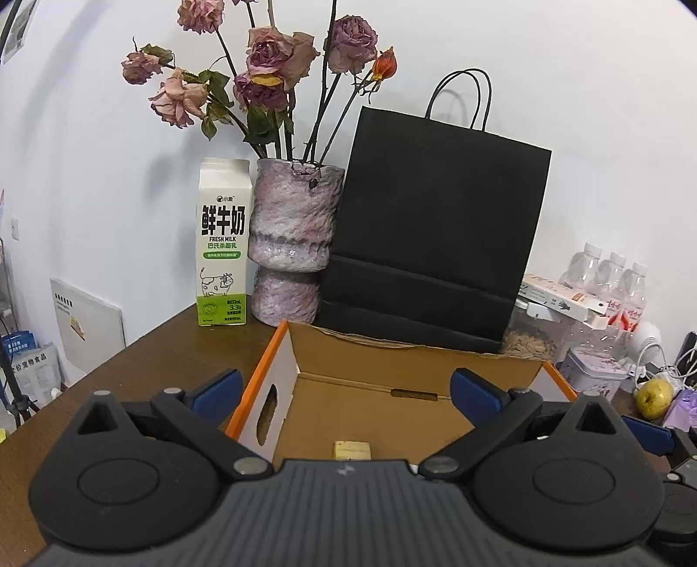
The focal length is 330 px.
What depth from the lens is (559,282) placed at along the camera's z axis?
1.545 ft

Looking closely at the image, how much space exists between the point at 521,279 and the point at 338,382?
10.35 inches

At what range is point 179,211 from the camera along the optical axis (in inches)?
22.93

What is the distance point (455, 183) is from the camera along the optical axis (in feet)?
1.210

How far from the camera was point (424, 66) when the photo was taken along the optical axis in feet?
1.361

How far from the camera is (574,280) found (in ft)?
1.458

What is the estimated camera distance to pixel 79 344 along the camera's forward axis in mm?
803

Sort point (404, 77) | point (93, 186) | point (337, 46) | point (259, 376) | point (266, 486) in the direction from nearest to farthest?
point (266, 486) < point (259, 376) < point (337, 46) < point (404, 77) < point (93, 186)

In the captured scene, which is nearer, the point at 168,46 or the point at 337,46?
the point at 337,46

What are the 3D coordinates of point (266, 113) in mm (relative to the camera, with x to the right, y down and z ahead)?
(-105, -232, 374)

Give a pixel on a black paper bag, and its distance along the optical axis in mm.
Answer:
[435,230], 391 mm

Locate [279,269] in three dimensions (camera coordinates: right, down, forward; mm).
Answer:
(-92, -28, 432)

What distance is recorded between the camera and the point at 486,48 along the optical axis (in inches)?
14.97

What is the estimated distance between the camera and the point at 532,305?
38.6 centimetres

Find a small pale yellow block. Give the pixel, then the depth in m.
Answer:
[352,449], 0.266 m

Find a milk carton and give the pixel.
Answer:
[223,244]

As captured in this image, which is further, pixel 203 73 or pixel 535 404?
pixel 203 73

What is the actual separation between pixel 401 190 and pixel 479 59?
283mm

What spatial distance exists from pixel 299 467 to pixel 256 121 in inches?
17.15

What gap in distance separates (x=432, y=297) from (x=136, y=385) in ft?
1.233
